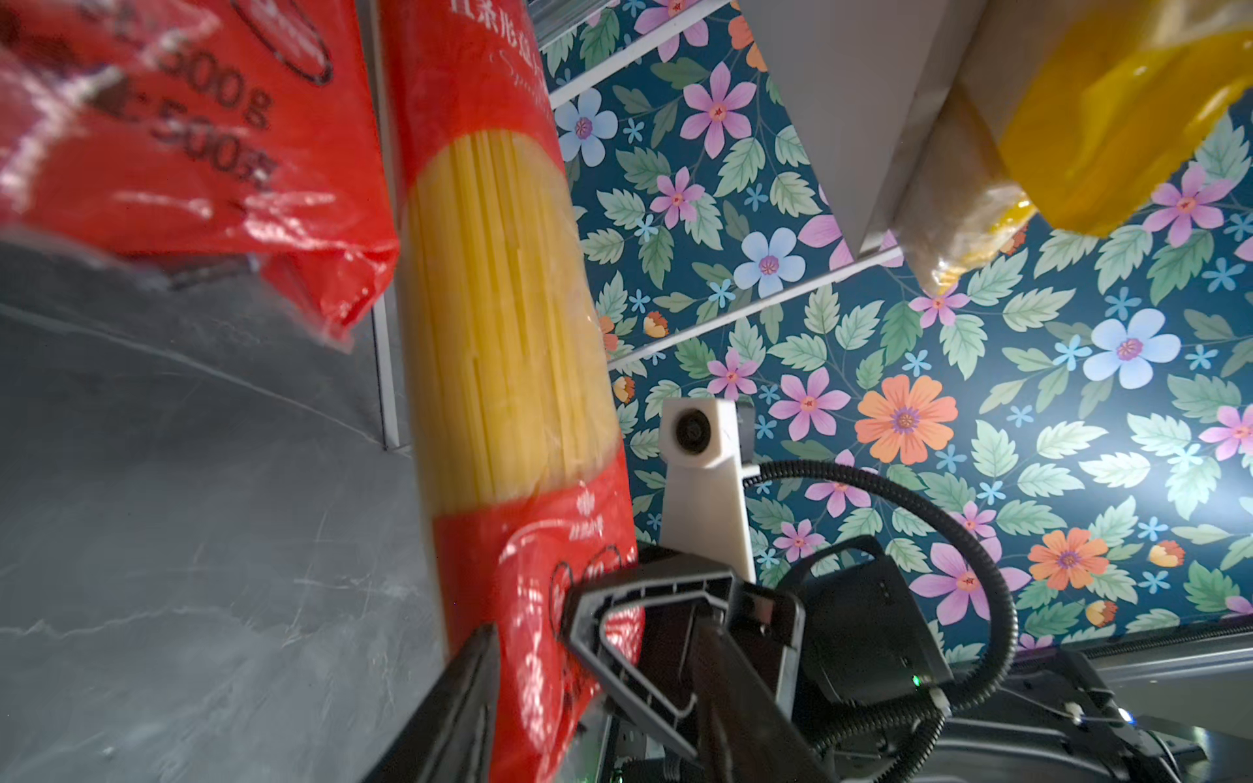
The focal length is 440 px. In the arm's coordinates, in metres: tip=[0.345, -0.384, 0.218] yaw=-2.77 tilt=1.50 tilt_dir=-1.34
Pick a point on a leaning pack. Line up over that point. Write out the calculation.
Leaning pack: at (501, 305)
Going straight down, the gripper lands: below the picture
Gap right in the picture ~ -0.051 m
Gap up in the picture ~ 0.069 m
Picture right, in the arm's axes = (cos(yaw), sin(yaw)) = (cos(-2.77), sin(-2.77)) = (-0.932, -0.363)
Picture up, in the arm's axes = (-sin(yaw), cos(yaw)) = (0.363, -0.932)
Move = gap right * picture right + gap up * picture up = -0.051 * (-0.932, -0.363) + 0.069 * (0.363, -0.932) = (0.073, -0.046) m
New position = tip + move = (0.345, -0.384) + (0.073, -0.046) = (0.418, -0.430) m
Length of the move = sqrt(0.073**2 + (-0.046)**2) = 0.086 m
Already lined up (within 0.02 m)? 0.086 >= 0.02, so no
